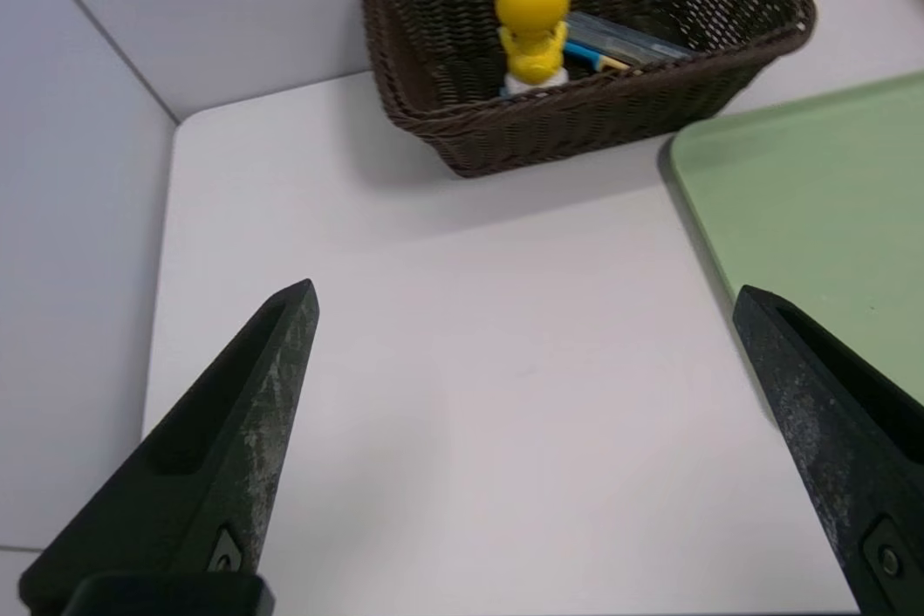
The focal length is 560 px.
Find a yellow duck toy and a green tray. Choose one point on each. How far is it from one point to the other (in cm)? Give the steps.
Yellow duck toy: at (547, 33), depth ~ 42.4 cm
Green tray: at (865, 188), depth ~ 41.1 cm
Offset in the image plane ~ 26.3 cm
Depth offset = 42.4 - 41.1 = 1.3 cm
Distance = sqrt(offset in the image plane**2 + depth offset**2) = sqrt(26.3**2 + 1.3**2) = 26.3 cm
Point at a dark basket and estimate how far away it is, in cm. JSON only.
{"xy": [439, 62], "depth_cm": 51.2}
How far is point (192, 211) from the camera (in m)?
0.493
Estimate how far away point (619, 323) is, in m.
0.391
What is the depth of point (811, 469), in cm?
9.5
